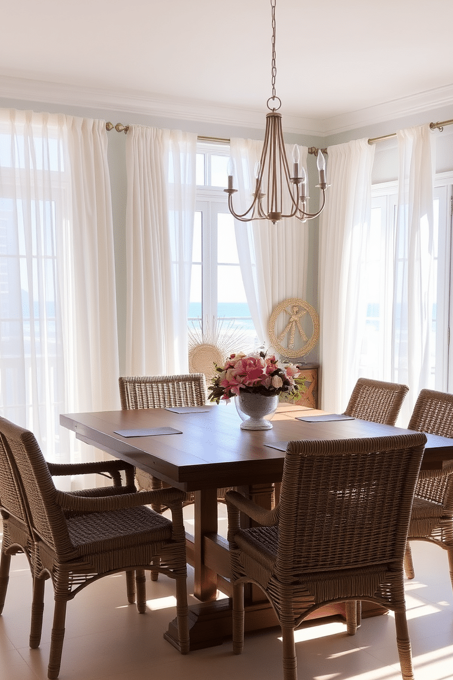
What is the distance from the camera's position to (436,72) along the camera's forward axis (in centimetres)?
487

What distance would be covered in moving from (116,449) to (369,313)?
3303 millimetres

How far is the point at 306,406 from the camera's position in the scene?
6141 mm

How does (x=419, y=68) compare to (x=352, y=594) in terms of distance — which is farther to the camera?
(x=419, y=68)

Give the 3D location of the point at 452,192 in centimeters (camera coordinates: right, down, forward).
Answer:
(151, -99, 529)

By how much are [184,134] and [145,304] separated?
1.22 meters

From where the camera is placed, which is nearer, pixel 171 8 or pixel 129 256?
pixel 171 8

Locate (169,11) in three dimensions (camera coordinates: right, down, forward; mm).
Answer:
(-279, -1597, 3871)

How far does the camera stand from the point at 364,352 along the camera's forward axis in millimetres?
6073

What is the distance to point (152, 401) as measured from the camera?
14.7 feet

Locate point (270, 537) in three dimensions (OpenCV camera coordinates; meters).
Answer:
(0.16, 0.73, 2.88)

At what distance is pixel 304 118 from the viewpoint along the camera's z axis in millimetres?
6117

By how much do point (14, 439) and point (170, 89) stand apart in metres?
3.27

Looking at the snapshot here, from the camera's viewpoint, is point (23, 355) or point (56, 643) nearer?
point (56, 643)

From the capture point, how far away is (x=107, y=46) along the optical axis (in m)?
4.41

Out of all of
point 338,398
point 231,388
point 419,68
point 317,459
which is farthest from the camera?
point 338,398

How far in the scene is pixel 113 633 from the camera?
3.25m

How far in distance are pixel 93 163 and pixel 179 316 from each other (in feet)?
3.86

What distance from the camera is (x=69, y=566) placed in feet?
9.11

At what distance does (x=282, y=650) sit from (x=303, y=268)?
3.76 metres

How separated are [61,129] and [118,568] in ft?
10.5

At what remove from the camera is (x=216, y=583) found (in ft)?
11.1

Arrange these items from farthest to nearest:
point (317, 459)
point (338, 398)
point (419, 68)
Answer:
point (338, 398) → point (419, 68) → point (317, 459)
